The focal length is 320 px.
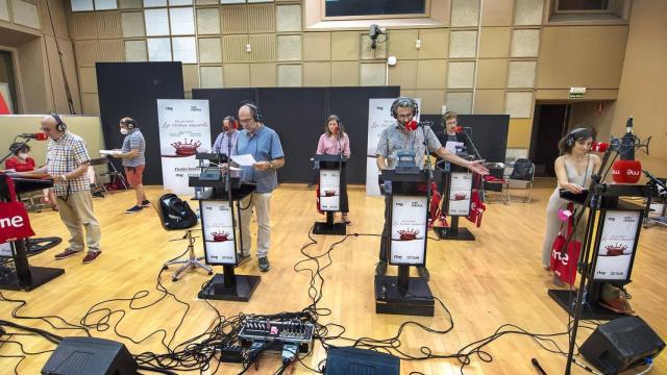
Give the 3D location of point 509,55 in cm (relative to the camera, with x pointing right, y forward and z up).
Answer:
(410, 750, 308)

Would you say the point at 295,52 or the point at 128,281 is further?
the point at 295,52

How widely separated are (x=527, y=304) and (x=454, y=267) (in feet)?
2.85

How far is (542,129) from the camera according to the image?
9320 mm

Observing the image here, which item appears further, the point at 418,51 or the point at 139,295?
the point at 418,51

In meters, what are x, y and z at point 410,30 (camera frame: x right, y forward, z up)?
(1.82, 7.63, 3.73)

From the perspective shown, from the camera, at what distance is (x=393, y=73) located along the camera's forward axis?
7867 millimetres

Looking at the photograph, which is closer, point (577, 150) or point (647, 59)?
point (577, 150)

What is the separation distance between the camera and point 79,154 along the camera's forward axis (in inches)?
138

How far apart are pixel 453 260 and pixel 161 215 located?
3.35m

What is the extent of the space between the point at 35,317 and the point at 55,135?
1823 millimetres

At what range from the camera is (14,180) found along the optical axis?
3.07 metres

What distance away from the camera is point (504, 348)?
7.75 ft

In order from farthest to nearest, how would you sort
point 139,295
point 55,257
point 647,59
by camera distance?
point 647,59
point 55,257
point 139,295

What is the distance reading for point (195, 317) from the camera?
2736 mm

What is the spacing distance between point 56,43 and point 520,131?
11652 millimetres

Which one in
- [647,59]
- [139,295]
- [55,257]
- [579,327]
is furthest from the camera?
[647,59]

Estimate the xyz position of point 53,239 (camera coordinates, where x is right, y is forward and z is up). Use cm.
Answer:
(-390, 447, -72)

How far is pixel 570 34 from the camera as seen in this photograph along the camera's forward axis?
730 cm

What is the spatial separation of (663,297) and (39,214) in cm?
880

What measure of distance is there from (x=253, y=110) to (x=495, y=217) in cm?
464

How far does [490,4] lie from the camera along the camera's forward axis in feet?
24.0

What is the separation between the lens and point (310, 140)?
7977 millimetres
